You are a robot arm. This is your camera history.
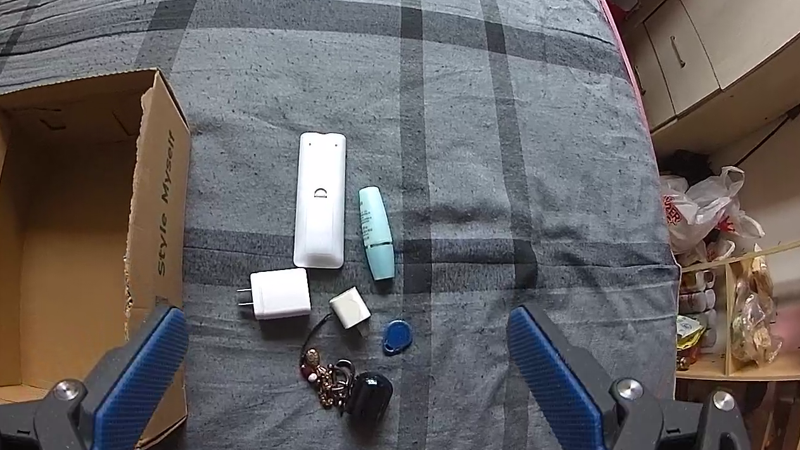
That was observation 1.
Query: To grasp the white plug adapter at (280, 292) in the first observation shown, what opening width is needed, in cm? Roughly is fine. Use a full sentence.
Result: The width across the white plug adapter at (280, 292) in the first observation shown works out to 5 cm.
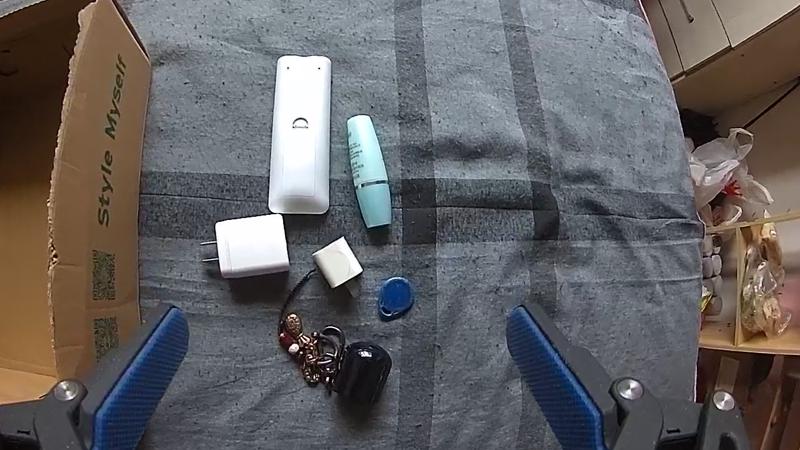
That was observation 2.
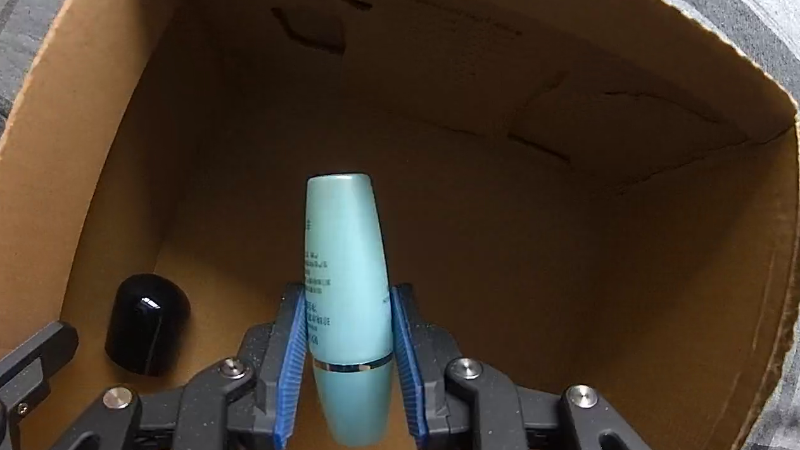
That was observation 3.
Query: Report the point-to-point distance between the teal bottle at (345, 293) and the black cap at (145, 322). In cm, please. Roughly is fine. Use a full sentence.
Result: The straight-line distance between the teal bottle at (345, 293) and the black cap at (145, 322) is 10 cm.
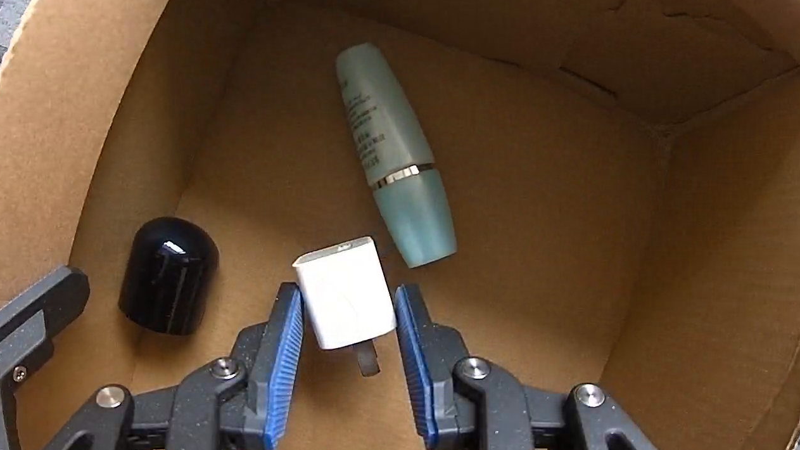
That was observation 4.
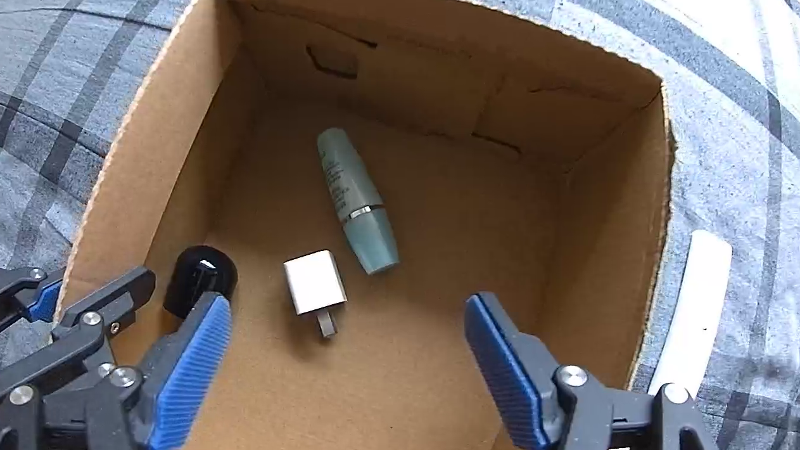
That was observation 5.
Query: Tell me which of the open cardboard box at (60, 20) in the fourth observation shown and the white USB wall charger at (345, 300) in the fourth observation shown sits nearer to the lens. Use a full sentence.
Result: From the camera's viewpoint, the closer of the open cardboard box at (60, 20) in the fourth observation shown and the white USB wall charger at (345, 300) in the fourth observation shown is the open cardboard box.
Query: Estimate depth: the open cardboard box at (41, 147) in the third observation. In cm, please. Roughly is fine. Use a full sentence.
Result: The z-distance from the camera to the open cardboard box at (41, 147) in the third observation is 9 cm.
